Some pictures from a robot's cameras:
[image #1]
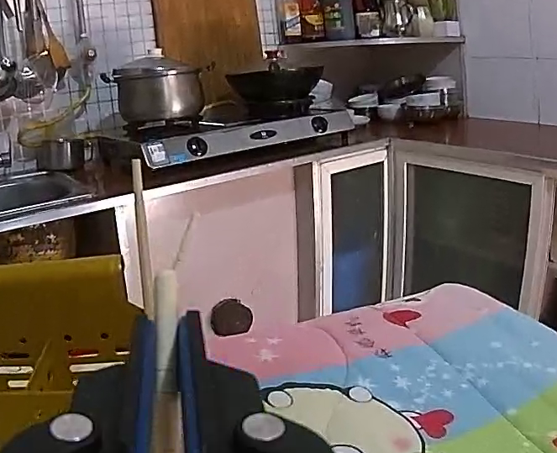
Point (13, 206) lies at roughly 1.08 m from the camera.
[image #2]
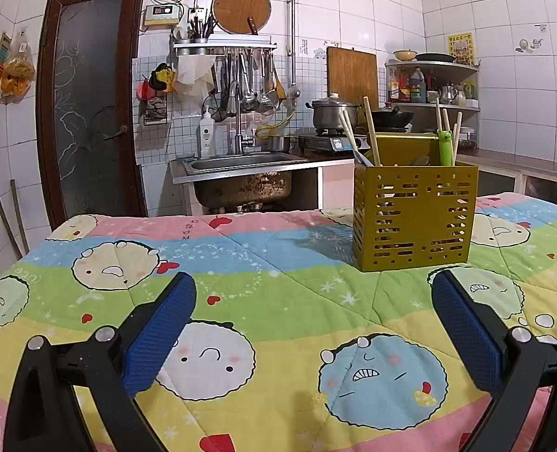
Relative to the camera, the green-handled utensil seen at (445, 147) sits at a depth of 0.33 m.
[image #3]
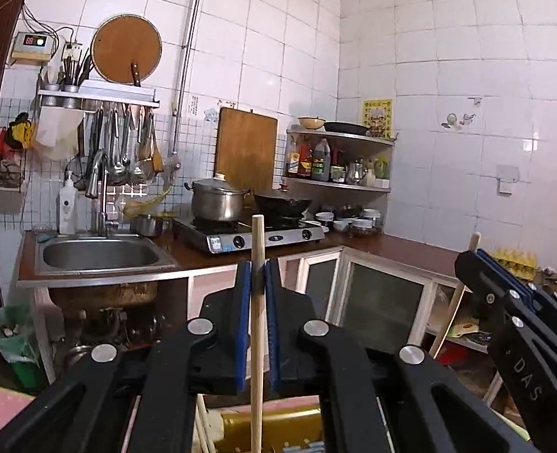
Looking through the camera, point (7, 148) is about 0.85 m away.
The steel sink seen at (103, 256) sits 1.02 m from the camera.
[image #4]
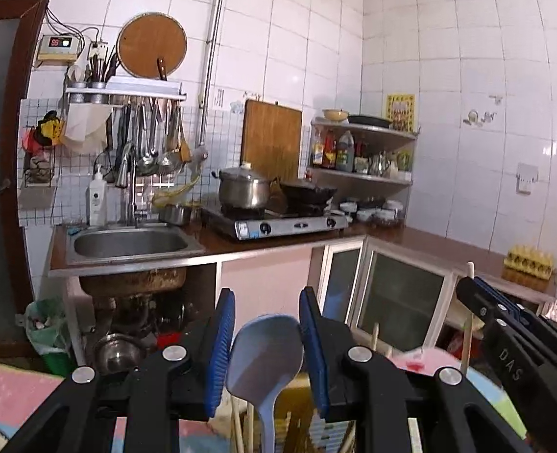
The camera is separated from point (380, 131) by 1.84 m.
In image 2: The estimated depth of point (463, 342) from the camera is 0.08 m.
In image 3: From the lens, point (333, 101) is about 2.30 m away.
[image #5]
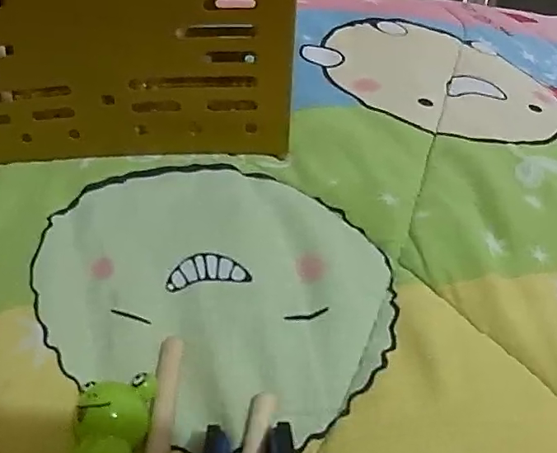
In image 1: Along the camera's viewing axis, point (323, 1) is 1.91 m out.
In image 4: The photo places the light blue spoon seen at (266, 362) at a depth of 0.11 m.
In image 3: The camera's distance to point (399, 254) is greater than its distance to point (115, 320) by 0.38 m.
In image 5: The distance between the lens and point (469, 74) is 0.27 m.
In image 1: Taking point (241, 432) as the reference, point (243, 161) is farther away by 1.27 m.
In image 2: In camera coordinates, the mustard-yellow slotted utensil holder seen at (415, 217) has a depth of 0.31 m.
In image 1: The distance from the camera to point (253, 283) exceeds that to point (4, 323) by 1.21 m.
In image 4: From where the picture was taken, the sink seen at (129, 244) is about 1.07 m away.
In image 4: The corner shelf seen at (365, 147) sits 2.02 m from the camera.
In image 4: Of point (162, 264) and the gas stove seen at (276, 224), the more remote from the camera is the gas stove seen at (276, 224).
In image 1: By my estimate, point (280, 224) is 1.50 m from the camera.
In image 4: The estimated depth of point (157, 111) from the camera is 1.31 m.
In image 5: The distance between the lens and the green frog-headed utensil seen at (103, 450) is 0.10 m.
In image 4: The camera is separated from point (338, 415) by 0.06 m.
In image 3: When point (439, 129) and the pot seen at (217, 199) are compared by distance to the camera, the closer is the pot seen at (217, 199).
